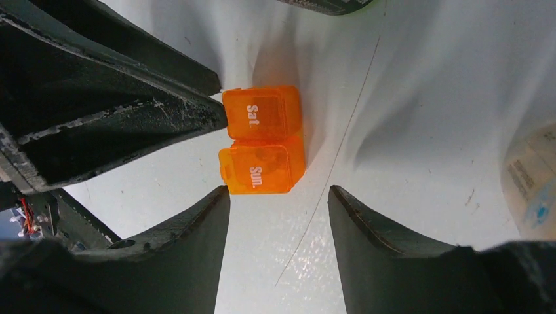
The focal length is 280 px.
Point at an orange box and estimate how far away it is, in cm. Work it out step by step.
Pixel: (263, 108)
Endpoints: (261, 88), (263, 139)
Size in pixels = √((263 - 261)² + (139 - 88)²) = 51 px
Actual size ≈ 2.7 cm
Distance = focal length × actual size / size in pixels = 280 × 2.7 / 51 = 14.8 cm
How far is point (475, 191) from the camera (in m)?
0.13
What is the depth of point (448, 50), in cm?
12.0
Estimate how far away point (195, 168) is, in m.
0.22
